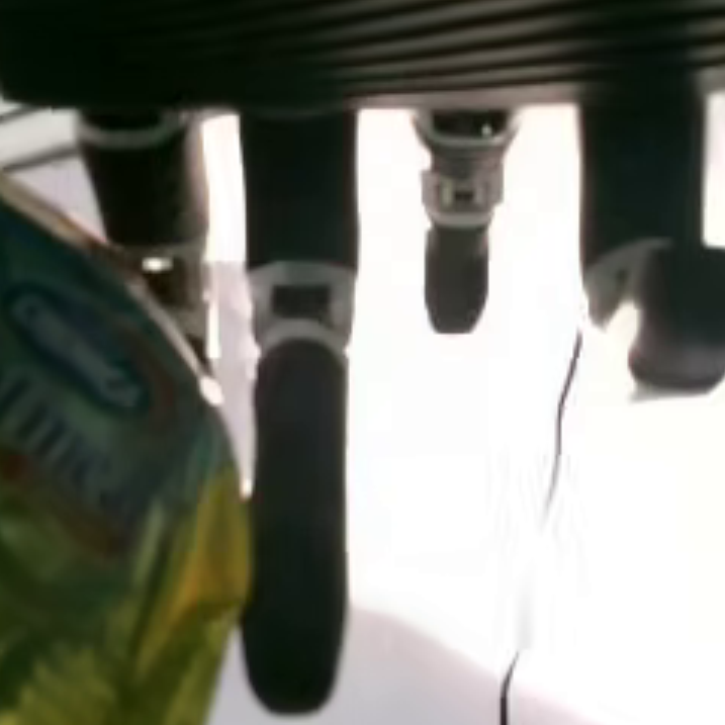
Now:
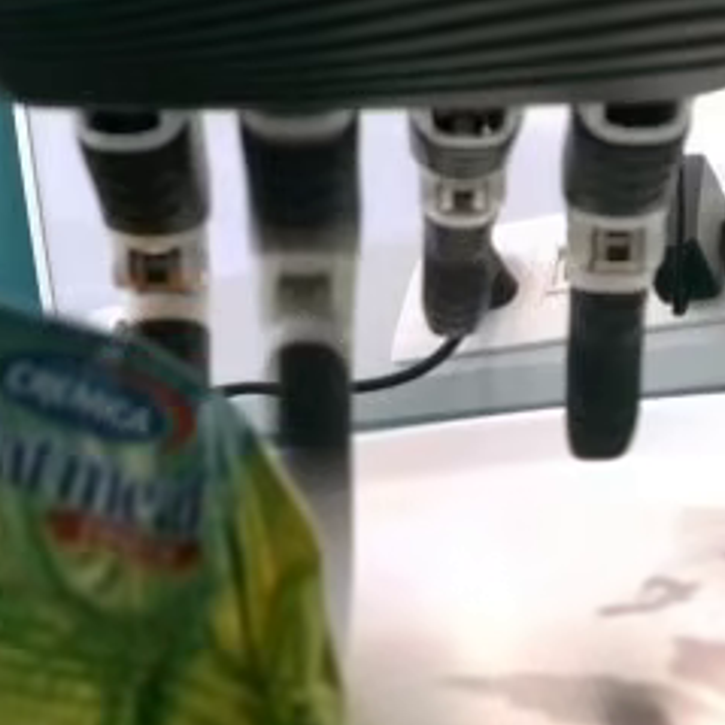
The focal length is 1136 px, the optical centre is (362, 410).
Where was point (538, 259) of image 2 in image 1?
out of view
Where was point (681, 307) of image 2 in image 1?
out of view
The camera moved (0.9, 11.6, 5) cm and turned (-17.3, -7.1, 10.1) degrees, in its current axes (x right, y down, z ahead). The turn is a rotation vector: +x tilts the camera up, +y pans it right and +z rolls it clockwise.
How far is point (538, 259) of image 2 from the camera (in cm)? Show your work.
In image 1: out of view, so can't triangulate
Depth ≈ 59.2 cm
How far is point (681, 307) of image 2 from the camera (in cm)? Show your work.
In image 1: out of view, so can't triangulate
Depth ≈ 50.5 cm
